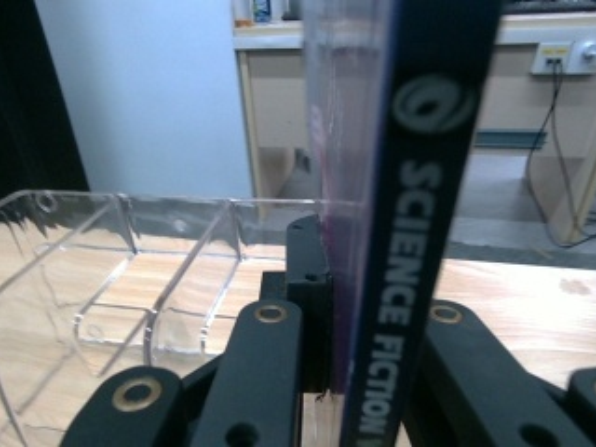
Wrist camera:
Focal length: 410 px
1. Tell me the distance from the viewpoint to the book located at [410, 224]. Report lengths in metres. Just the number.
0.042
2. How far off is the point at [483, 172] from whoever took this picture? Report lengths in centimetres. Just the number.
203.5
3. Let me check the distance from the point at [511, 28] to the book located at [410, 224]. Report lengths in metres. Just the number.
1.445
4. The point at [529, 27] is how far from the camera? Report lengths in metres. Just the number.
1.195
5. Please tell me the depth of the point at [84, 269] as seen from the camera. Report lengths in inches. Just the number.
10.9
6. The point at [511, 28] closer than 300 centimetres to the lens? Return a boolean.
True
